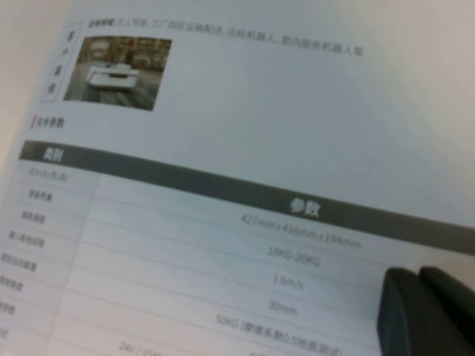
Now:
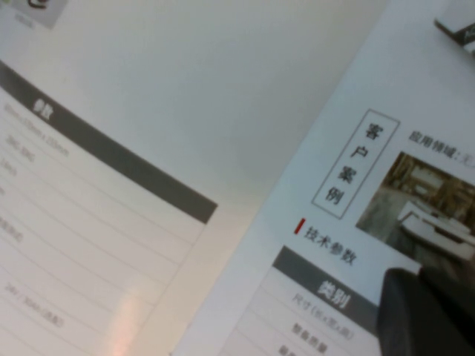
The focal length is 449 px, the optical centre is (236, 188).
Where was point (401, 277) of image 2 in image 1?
on the gripper
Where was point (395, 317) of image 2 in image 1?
on the gripper
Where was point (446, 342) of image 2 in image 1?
on the gripper
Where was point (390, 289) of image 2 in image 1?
on the gripper
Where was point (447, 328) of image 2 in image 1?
on the gripper
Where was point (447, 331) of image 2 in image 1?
on the gripper
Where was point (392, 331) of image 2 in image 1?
on the gripper
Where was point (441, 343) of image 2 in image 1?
on the gripper
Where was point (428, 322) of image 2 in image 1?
on the gripper
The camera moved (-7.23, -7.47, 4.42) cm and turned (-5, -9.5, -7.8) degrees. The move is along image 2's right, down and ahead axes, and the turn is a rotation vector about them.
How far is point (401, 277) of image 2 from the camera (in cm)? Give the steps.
Same point in image 1: it moves with the camera, so can't triangulate
Depth by eye ≈ 11.2 cm
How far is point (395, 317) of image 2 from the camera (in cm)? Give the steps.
Same point in image 1: it moves with the camera, so can't triangulate
Depth by eye ≈ 10.4 cm
